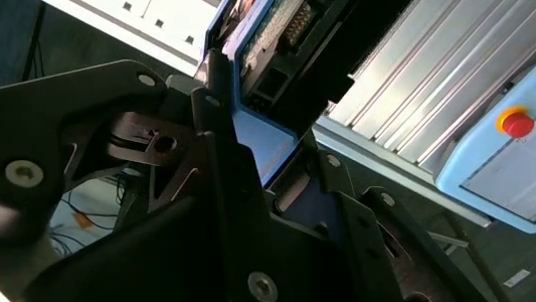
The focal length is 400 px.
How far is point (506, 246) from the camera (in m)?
1.777
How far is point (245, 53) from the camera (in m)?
0.156
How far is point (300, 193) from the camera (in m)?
0.127
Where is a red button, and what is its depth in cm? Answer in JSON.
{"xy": [517, 125], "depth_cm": 44.8}
